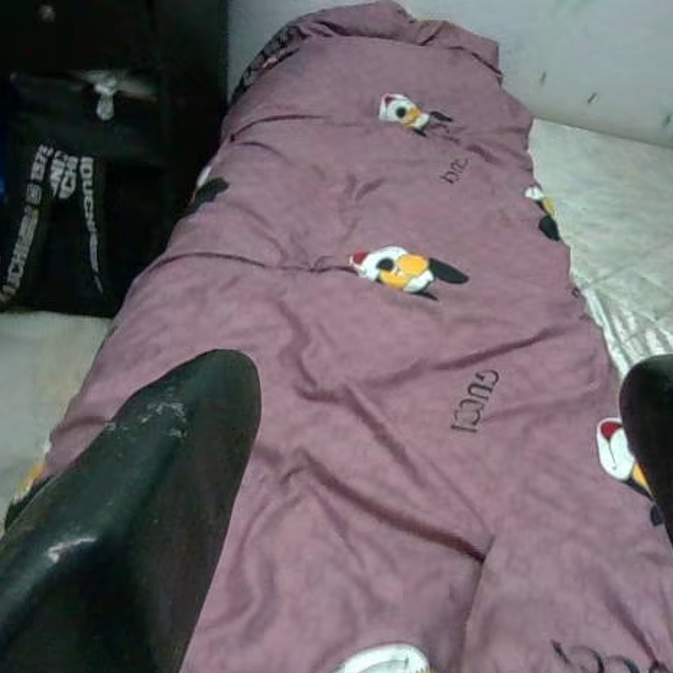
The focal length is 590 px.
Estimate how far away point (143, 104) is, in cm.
97.4
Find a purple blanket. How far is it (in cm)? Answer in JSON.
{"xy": [429, 511], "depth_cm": 43.2}
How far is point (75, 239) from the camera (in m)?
0.996
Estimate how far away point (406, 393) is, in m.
0.528
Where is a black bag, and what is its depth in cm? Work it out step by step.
Location: (90, 205)
Edge pixels: (71, 312), (98, 94)
Size in the image = sqrt((98 - 71)^2 + (312 - 94)^2) = 220 px
True size: about 38.5 cm
Distance = focal length * true size / size in the image = 590 * 38.5 / 220 = 103.2 cm
